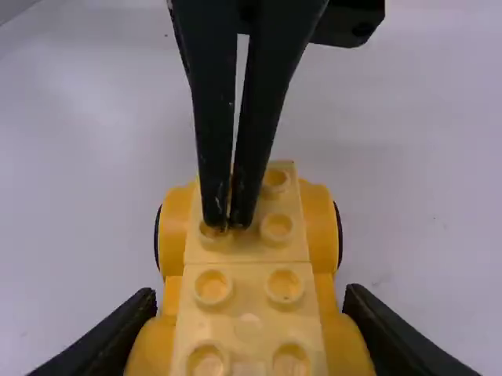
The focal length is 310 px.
(1) To reach the studded yellow car near (247, 267), how far do I go left or right, up or down, forward or back?
Options: left: 2mm, then down: 26mm, then back: 14mm | left: 2mm, then up: 26mm, then back: 14mm
Solution: left: 2mm, then up: 26mm, then back: 14mm
